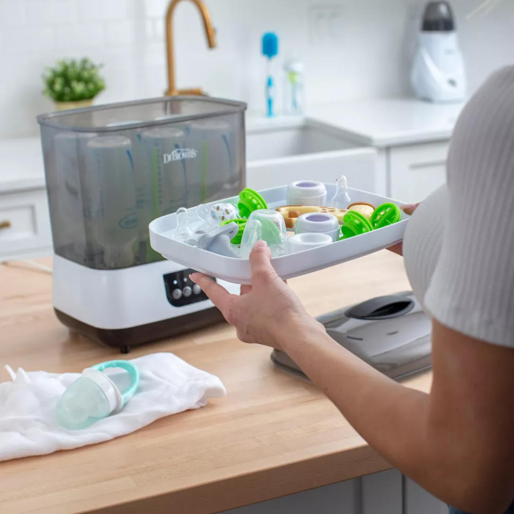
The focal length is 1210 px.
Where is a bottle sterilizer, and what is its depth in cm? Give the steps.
Pixel: (123, 203)
Endpoints: (99, 340), (161, 98)
Apparent size = sqrt((161 - 99)**2 + (340 - 98)**2) = 250 px
Real size ~ 34.1 cm
Distance from the camera = focal length * real size / apparent size = 1210 * 34.1 / 250 = 165.0 cm
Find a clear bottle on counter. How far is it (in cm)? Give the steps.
Pixel: (293, 87)
Endpoints: (293, 55), (294, 114)
Apparent size = sqrt((294 - 293)**2 + (114 - 55)**2) = 59 px
Real size ~ 15.2 cm
Distance from the camera = focal length * real size / apparent size = 1210 * 15.2 / 59 = 311.7 cm
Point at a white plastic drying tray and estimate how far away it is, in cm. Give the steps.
Pixel: (279, 263)
Endpoints: (155, 250), (403, 231)
Apparent size = sqrt((403 - 155)**2 + (250 - 231)**2) = 249 px
Real size ~ 29.5 cm
Distance from the camera = focal length * real size / apparent size = 1210 * 29.5 / 249 = 143.4 cm
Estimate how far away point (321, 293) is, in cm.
177.8
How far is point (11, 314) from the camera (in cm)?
173.8
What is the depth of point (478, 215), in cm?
105.6
